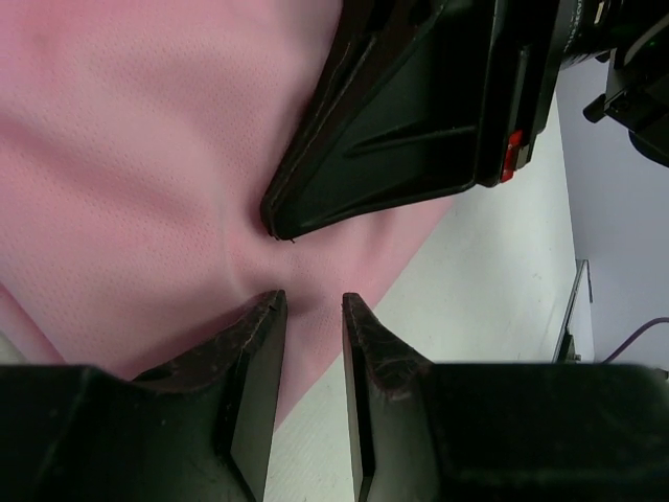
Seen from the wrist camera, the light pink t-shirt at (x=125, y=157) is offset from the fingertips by five centimetres left.
